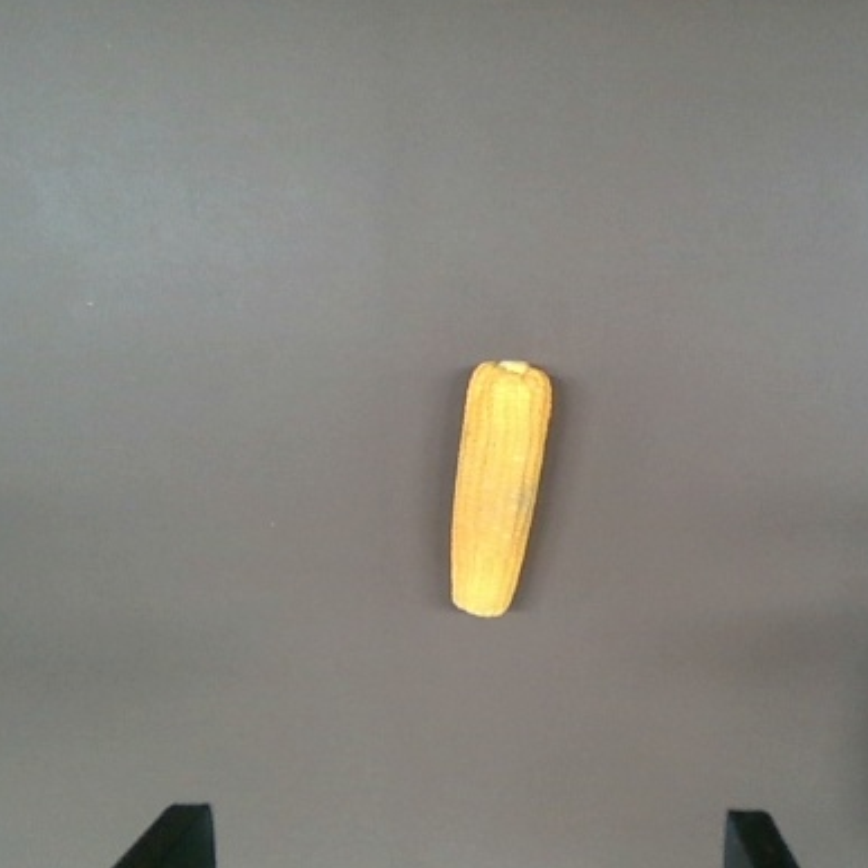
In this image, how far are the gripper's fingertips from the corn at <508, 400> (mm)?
352
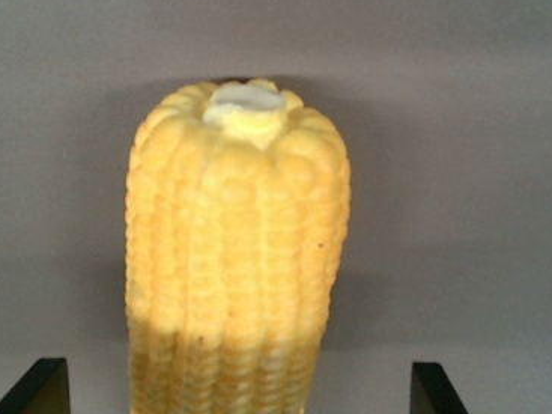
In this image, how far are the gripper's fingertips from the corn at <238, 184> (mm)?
76
